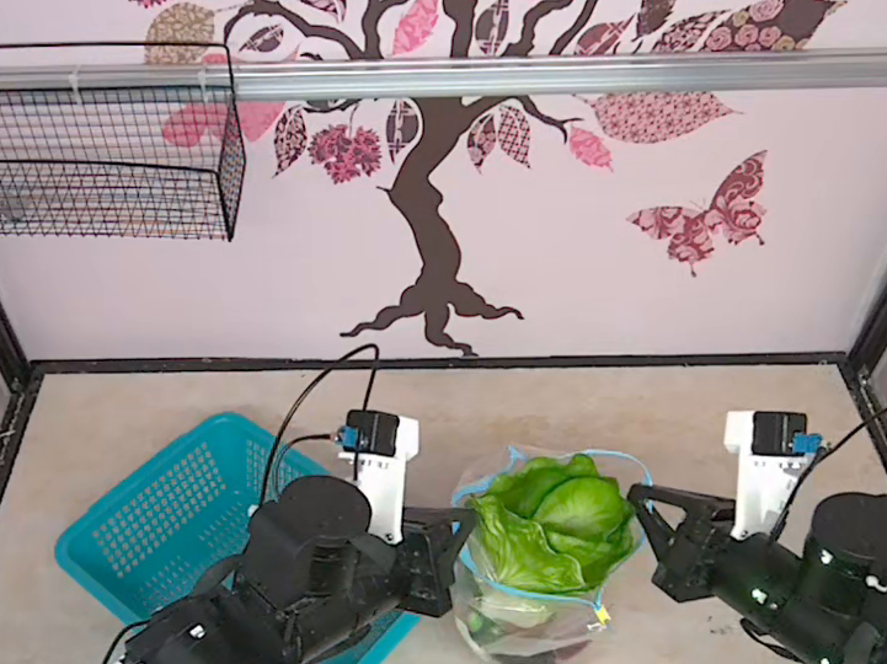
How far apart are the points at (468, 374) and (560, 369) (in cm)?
12.8
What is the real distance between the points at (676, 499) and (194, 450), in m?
0.578
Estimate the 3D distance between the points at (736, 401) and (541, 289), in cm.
30.0
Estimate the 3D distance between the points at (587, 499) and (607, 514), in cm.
1.9
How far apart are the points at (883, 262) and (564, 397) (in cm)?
45.5
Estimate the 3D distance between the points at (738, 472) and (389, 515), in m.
0.247
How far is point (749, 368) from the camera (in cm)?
124.1
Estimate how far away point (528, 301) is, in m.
1.231
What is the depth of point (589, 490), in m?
0.710
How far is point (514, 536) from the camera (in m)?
0.685
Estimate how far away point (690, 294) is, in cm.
120.9
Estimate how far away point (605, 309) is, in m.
1.232
